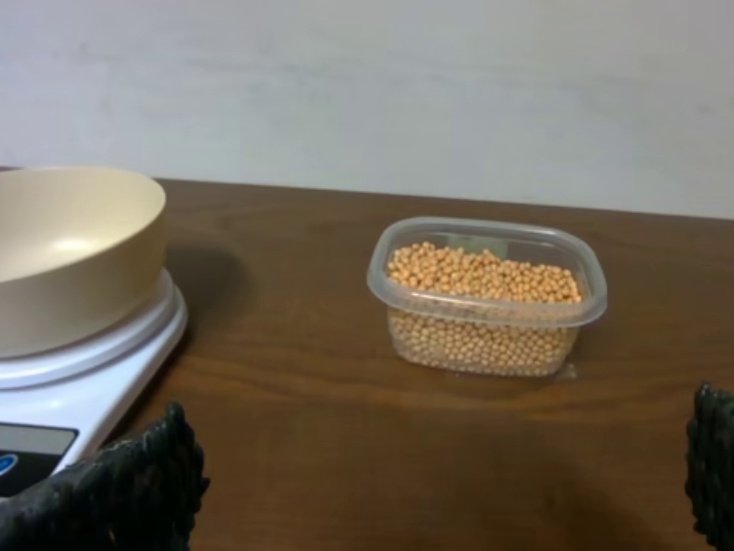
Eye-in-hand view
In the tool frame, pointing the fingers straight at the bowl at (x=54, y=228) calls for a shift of 286 mm left and 52 mm down.
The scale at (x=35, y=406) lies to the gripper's left.
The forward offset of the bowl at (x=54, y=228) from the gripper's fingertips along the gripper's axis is 276 mm.
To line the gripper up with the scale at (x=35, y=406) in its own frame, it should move 227 mm left and 115 mm down.
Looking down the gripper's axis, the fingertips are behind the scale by 150 mm.
